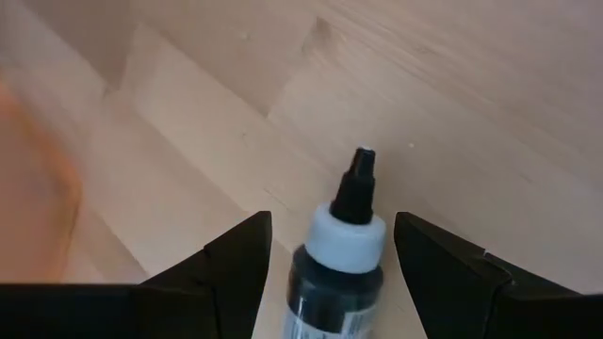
depth of the white collar @ 341,250 = 4.1in.
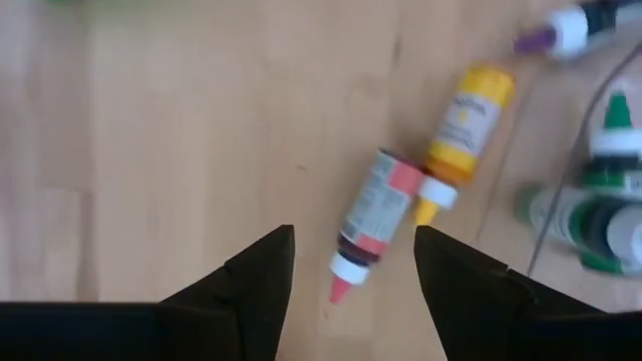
depth of the red-labelled squeeze bottle @ 366,223 = 8.7in.
